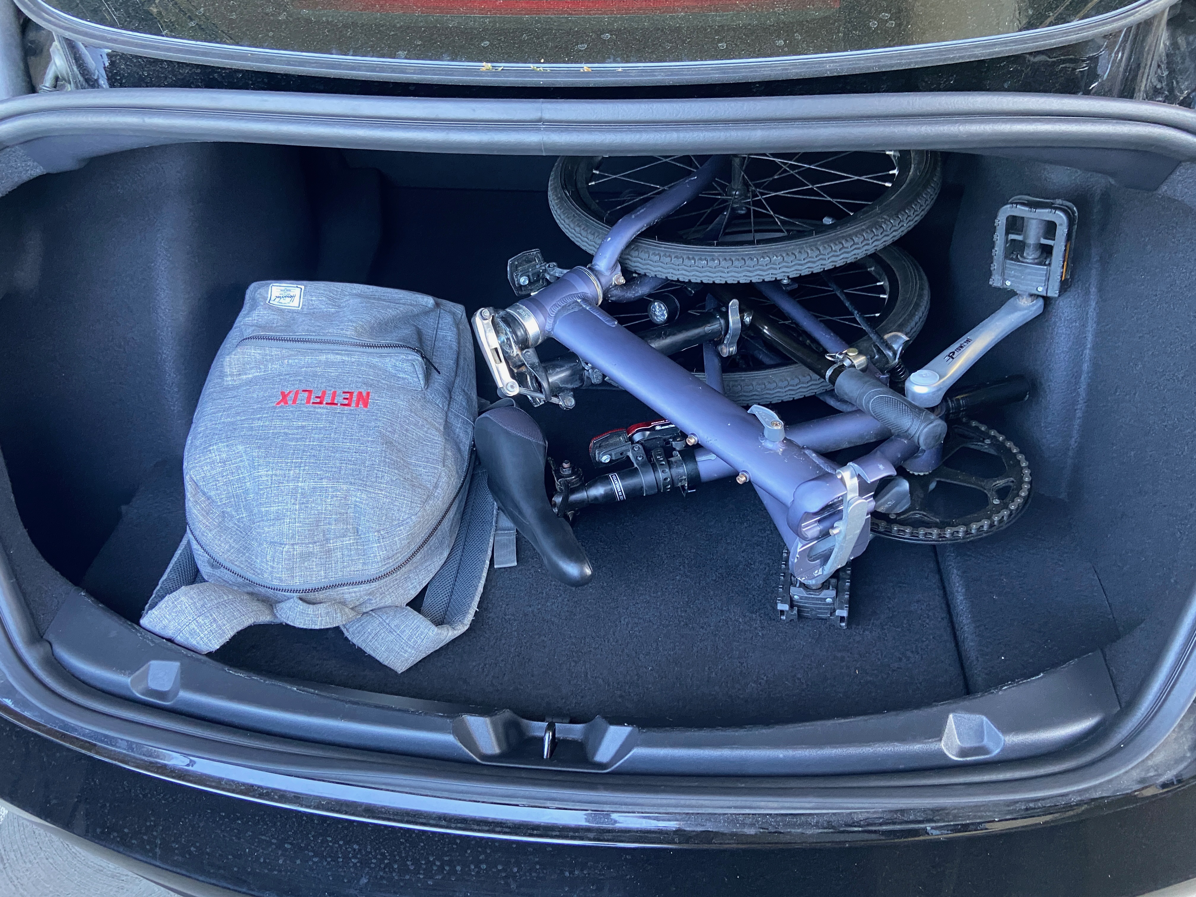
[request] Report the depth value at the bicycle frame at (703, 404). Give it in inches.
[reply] About 49.6 inches from the camera.
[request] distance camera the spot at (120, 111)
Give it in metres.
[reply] The camera is 1.138 metres from the spot at (120, 111).
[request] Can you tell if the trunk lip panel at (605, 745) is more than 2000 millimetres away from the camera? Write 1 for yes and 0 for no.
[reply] 0
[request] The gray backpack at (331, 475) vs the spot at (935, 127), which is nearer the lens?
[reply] The spot at (935, 127) is in front.
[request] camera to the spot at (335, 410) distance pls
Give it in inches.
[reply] The spot at (335, 410) sits about 53.5 inches away.
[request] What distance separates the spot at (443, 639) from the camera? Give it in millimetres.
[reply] Close to 1315 millimetres.
